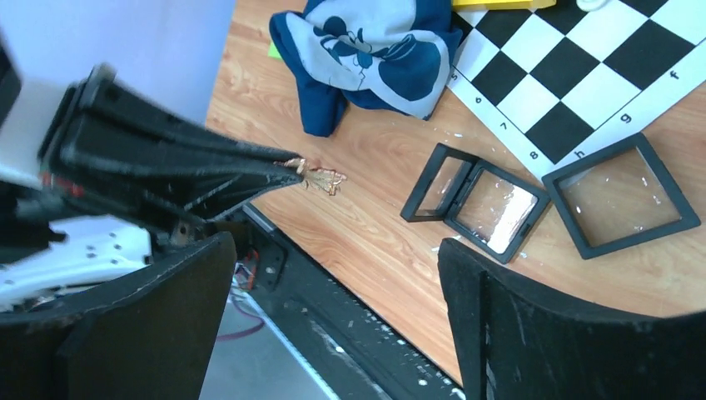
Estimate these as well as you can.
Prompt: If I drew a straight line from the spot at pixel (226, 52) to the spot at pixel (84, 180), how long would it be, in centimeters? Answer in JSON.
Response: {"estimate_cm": 55.3}

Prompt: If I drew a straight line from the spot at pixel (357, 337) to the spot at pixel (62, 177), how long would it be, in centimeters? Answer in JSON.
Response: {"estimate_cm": 33.4}

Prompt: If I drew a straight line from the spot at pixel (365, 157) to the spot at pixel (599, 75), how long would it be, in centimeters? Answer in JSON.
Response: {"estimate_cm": 23.5}

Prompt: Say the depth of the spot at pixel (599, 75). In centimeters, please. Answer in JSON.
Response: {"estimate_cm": 27.1}

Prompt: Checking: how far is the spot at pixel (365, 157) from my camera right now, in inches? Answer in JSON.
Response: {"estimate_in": 16.7}

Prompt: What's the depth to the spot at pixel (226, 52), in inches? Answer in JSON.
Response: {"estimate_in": 26.1}

